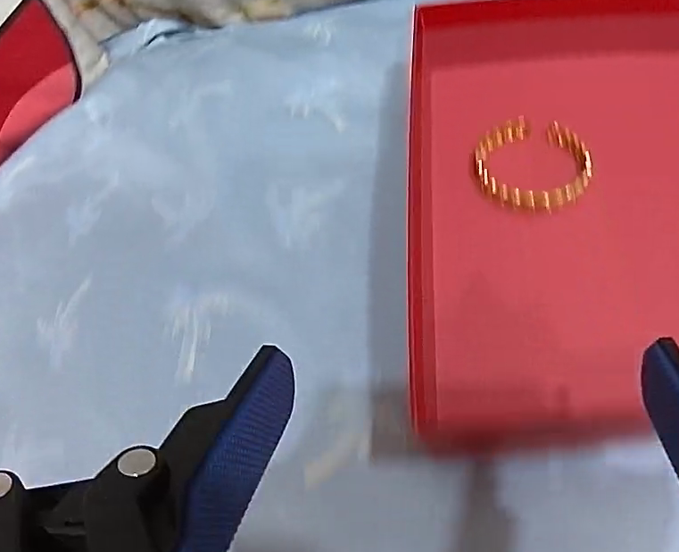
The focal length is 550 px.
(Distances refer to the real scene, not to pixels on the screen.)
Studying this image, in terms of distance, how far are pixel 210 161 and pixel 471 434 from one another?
24.0cm

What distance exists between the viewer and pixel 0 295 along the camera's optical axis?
308 millimetres

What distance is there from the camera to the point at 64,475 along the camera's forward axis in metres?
0.224

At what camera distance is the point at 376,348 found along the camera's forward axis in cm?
23.5

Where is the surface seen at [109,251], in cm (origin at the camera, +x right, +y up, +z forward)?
(-14.0, 1.0, 31.1)

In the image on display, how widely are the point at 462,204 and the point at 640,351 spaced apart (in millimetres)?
111

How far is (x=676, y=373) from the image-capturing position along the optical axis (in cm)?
8.8

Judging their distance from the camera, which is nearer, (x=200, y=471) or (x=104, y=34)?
(x=200, y=471)

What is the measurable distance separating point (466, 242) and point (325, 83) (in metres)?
0.168

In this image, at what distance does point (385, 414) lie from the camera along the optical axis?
0.709ft

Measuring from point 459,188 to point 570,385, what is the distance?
4.47 inches

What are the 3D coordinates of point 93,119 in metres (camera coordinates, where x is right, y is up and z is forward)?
(-0.194, 0.110, 0.380)

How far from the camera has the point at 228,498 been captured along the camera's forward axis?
0.289 ft

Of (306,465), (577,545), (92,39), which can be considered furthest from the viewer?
(92,39)

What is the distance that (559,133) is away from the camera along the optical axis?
10.41 inches

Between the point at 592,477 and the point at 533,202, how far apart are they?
0.132 m

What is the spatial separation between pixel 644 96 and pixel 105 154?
0.358 m

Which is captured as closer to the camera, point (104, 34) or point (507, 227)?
point (507, 227)

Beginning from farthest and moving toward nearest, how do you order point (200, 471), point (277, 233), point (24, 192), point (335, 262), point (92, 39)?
1. point (92, 39)
2. point (24, 192)
3. point (277, 233)
4. point (335, 262)
5. point (200, 471)

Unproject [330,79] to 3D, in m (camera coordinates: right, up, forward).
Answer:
(-0.009, 0.130, 0.354)

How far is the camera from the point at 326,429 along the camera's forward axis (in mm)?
218

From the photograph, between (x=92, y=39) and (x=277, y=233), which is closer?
(x=277, y=233)

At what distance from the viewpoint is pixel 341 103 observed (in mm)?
338
